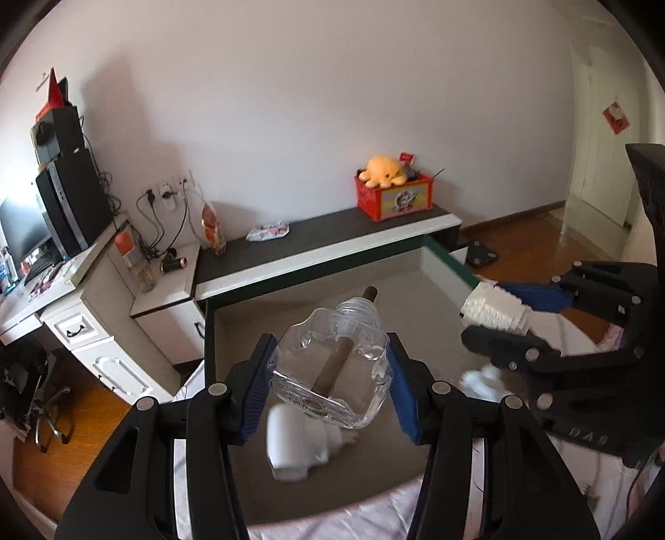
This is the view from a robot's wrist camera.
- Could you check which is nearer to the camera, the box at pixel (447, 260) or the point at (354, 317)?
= point at (354, 317)
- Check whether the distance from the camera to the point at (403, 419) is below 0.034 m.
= No
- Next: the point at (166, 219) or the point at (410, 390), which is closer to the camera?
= point at (410, 390)
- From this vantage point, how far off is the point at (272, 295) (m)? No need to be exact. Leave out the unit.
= 0.29
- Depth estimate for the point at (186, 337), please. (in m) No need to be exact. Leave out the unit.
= 0.93
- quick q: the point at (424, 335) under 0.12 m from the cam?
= No
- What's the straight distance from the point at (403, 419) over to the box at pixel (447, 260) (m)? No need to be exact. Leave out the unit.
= 0.24
